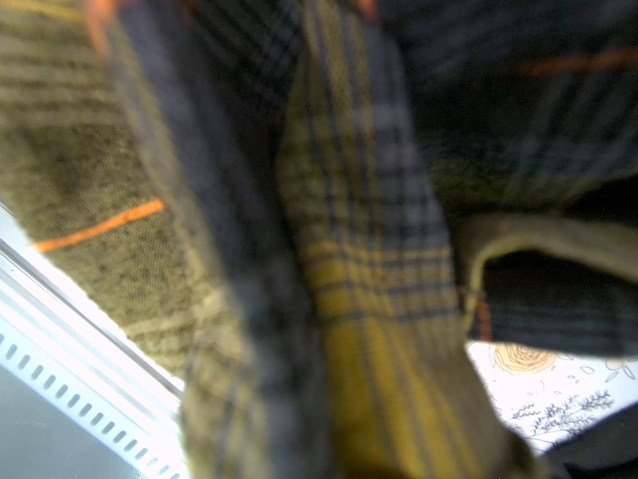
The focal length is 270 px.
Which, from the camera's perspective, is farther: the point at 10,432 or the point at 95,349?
the point at 10,432

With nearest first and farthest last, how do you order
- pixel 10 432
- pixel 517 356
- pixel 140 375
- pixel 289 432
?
pixel 289 432
pixel 517 356
pixel 140 375
pixel 10 432

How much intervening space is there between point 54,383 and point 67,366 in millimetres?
22

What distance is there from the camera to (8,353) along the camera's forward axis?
0.190 m

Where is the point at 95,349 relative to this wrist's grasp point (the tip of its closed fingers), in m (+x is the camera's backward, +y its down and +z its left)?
(-0.090, 0.022, 0.157)

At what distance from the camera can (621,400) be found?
17.2cm

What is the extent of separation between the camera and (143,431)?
20.2 cm

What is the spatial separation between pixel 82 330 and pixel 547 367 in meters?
0.306

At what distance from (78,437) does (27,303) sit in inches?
4.48

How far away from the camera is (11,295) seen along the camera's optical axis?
0.579ft

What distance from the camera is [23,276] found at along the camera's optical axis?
6.76 inches

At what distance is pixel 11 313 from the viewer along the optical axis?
180mm

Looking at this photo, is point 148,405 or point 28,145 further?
point 148,405

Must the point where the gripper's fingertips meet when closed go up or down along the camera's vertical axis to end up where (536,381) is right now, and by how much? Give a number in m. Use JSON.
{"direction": "down", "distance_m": 0.031}

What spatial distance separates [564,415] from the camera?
0.581 ft

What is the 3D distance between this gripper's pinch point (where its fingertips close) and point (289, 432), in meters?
0.041

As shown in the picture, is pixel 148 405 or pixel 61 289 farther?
pixel 148 405

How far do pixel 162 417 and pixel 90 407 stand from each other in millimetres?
60

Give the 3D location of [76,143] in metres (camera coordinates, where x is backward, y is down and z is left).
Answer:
(-0.066, -0.023, 0.062)

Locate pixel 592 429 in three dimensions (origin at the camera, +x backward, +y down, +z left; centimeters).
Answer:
(-17.9, 11.3, -17.5)

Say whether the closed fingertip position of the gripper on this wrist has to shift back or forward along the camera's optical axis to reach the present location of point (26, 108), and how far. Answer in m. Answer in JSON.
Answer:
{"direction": "back", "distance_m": 0.035}

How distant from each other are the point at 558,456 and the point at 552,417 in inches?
1.19

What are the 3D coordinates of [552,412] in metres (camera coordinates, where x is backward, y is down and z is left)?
(-0.177, 0.103, -0.149)

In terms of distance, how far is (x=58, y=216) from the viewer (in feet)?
0.223

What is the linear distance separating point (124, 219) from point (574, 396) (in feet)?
0.834

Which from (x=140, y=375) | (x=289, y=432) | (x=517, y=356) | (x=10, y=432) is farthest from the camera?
(x=10, y=432)

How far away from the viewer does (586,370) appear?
168 mm
